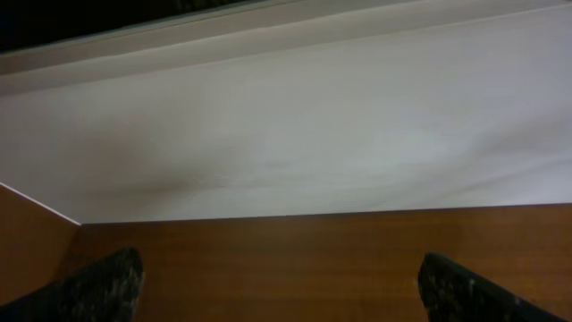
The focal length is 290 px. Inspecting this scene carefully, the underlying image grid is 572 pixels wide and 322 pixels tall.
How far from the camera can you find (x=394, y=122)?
359mm

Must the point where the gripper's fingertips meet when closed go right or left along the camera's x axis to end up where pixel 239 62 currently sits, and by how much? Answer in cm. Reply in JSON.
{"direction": "left", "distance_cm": 4.8}

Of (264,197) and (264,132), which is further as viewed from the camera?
(264,197)

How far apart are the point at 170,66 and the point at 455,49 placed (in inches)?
11.45

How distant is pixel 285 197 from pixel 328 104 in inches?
9.04

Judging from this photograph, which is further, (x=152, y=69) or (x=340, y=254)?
(x=340, y=254)

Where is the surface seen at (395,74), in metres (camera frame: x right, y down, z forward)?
(0.114, -0.091, 0.303)

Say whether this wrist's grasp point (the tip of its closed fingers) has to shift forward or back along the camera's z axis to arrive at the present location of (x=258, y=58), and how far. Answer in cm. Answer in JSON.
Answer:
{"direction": "forward", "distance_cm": 20.2}

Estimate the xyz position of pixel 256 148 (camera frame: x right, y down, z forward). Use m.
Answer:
(-0.044, -0.018, 0.415)

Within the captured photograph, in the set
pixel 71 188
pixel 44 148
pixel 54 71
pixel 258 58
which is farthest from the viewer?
pixel 71 188

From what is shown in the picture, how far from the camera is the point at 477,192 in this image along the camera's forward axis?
0.477 metres

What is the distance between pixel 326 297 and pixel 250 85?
1.181ft

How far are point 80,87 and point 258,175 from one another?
10.34 inches

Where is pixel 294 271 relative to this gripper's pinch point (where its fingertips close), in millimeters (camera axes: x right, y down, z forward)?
(14, 161, 417)

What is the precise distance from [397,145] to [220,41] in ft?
0.849

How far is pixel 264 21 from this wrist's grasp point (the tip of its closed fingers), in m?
0.257

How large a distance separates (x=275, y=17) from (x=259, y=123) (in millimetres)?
132

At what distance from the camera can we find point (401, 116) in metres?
0.350

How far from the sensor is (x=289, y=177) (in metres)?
0.470

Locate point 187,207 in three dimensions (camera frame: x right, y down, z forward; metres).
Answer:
(-0.198, 0.091, 0.577)

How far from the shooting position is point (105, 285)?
7.4cm

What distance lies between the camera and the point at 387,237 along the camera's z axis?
0.514 meters

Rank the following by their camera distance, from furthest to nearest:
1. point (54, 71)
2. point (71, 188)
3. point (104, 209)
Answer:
point (104, 209), point (71, 188), point (54, 71)

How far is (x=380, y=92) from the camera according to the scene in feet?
1.060

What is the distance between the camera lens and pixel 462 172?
0.434 metres

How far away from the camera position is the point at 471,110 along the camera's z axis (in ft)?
1.103
